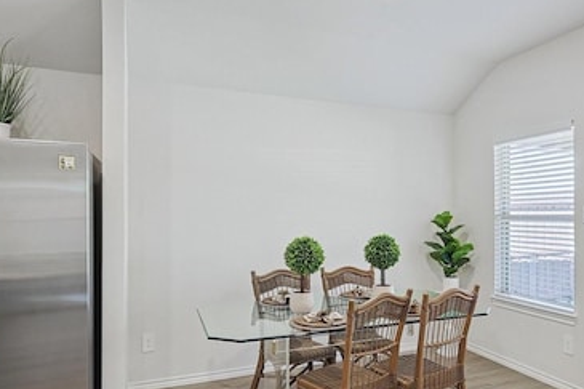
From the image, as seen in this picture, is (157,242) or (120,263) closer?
(120,263)

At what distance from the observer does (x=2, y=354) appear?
2879mm

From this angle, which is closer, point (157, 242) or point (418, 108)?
point (157, 242)

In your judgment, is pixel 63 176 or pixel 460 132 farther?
pixel 460 132

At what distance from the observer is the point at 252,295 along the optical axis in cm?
424

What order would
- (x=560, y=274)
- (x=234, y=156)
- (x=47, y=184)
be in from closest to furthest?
(x=47, y=184), (x=560, y=274), (x=234, y=156)

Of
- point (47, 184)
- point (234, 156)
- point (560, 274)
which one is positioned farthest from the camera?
point (234, 156)

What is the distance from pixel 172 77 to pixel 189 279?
163cm

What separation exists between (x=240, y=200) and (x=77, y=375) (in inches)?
71.7

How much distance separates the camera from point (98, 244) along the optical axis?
348 cm

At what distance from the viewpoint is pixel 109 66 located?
329 centimetres

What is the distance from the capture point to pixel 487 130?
445 cm

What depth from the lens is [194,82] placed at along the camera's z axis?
4151 mm

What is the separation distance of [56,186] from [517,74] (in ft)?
11.8

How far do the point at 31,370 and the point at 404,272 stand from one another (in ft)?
10.4

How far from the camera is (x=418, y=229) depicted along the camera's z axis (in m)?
4.81

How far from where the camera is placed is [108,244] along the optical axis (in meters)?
3.24

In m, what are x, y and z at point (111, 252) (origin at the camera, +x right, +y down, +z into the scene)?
(-1.11, 0.37, 3.24)

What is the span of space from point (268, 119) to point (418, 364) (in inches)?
101

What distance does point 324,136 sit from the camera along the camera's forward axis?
14.9 ft

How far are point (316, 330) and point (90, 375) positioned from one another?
1.43 metres

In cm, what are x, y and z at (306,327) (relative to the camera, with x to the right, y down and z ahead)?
(9, 74, 265)

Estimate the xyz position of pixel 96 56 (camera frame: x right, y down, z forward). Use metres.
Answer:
(-1.38, -0.99, 3.82)
